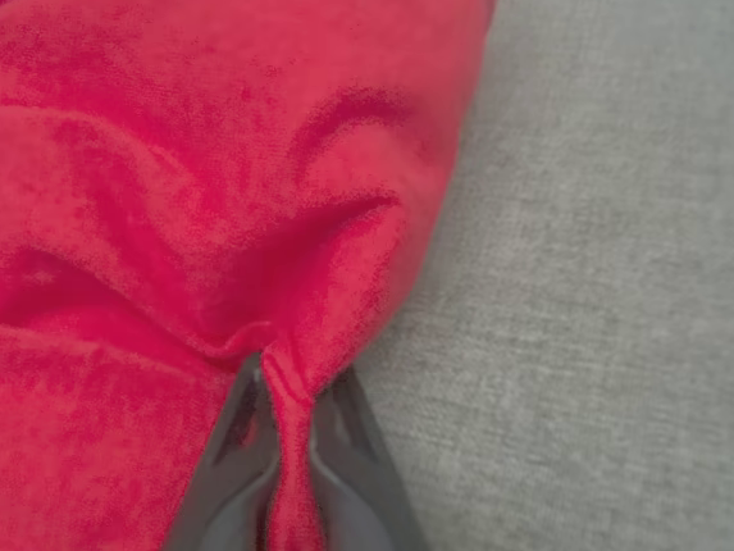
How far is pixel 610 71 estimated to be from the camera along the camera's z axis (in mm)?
135

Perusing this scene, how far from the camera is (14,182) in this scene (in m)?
0.103

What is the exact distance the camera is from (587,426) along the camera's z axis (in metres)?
0.092

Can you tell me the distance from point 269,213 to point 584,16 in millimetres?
93

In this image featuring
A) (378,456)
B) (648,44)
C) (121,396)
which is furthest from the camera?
(648,44)

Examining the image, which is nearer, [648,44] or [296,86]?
[296,86]

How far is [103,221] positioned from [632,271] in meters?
0.086

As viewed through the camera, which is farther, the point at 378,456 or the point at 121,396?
the point at 121,396

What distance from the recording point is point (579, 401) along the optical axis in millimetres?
94

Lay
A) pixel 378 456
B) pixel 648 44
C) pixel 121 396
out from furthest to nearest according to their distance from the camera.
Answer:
pixel 648 44 → pixel 121 396 → pixel 378 456

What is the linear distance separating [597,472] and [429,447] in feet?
0.074

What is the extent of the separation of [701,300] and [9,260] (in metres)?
0.112

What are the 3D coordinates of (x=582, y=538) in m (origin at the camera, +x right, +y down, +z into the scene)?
(0.027, 0.034, 0.083)

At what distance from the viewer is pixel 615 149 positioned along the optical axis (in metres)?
0.121

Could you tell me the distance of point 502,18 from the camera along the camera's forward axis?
152 mm

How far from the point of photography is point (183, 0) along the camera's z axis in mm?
103

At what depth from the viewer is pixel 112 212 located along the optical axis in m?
0.102

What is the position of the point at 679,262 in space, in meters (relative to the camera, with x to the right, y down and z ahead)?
(0.048, -0.002, 0.105)

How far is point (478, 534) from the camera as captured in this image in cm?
8.6

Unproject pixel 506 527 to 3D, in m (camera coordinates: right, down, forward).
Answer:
(0.018, 0.034, 0.086)

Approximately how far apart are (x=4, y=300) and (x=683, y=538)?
0.364 ft
